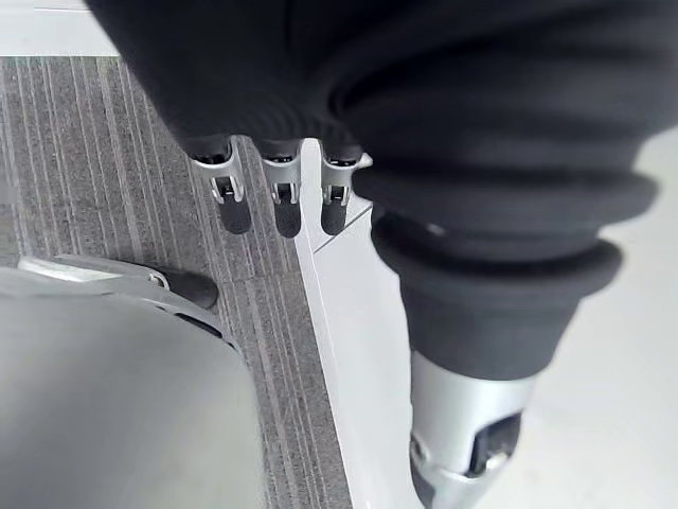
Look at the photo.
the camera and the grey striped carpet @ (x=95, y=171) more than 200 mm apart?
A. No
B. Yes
B.
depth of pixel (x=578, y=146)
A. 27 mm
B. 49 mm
B.
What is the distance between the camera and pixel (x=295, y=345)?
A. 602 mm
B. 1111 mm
A.
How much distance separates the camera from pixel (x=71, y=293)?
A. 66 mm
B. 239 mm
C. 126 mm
C.
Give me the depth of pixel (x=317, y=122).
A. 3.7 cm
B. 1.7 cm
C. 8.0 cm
C.
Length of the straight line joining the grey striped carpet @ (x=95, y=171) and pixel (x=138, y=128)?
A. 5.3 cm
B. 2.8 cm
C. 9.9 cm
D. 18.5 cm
C.
